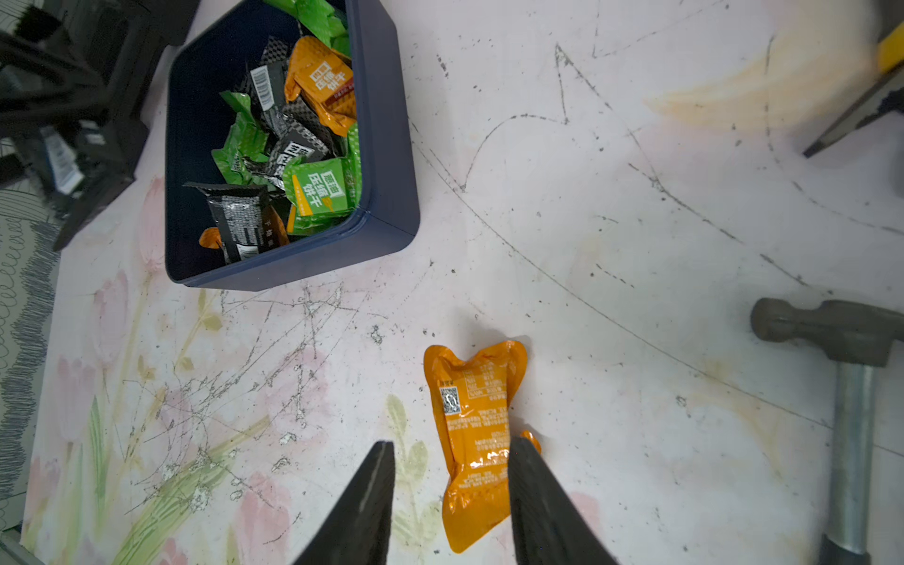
If the image were flipped horizontally, which would be further left, the orange packet near x=475, y=385 or the black packet near x=246, y=218?
1: the black packet 2: the orange packet
2
After a 90-degree counterclockwise rotation of the image, is the orange packet near x=475, y=385 positioned below or above the black packet near x=246, y=218?
1: below 2: above
2
Suppose the picture is drawn on a screen starting at its top row. Which shows up first, the black packet near x=246, y=218 or the orange packet near x=475, y=385?
1: the black packet 2: the orange packet
1
